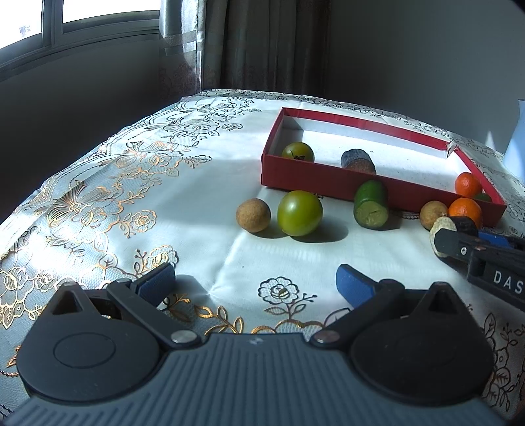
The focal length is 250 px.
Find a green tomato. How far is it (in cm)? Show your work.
Pixel: (299, 212)
Edge pixels: (300, 190), (300, 236)
Apparent size = 236 - 190 = 46 px
Real size ≈ 3.3 cm
Depth = focal length × real size / apparent size = 250 × 3.3 / 46 = 17.9 cm
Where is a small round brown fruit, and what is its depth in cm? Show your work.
Pixel: (254, 215)
Edge pixels: (238, 223), (269, 208)
Apparent size = √((269 - 238)² + (223 - 208)²) = 34 px
Real size ≈ 2.5 cm
Depth = focal length × real size / apparent size = 250 × 2.5 / 34 = 18.4 cm
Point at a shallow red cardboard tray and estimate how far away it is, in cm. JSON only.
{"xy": [281, 173], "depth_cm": 22.0}
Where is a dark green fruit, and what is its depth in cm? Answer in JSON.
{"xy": [370, 207], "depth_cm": 18.4}
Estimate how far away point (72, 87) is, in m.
0.490
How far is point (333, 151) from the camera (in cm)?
30.7
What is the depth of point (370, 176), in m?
0.198
